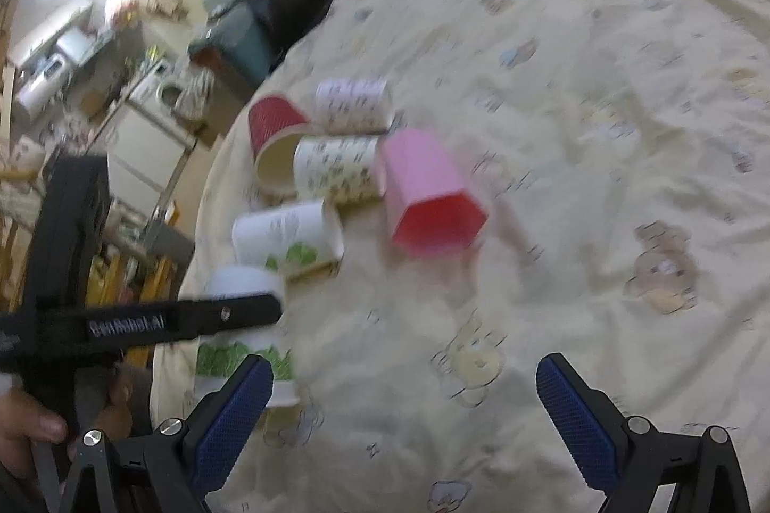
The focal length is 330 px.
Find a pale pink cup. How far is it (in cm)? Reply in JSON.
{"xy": [436, 215], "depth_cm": 21.2}
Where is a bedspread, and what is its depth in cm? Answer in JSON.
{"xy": [631, 87], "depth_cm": 22.1}
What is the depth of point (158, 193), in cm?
198.2
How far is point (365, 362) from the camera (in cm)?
22.3
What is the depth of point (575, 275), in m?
0.197
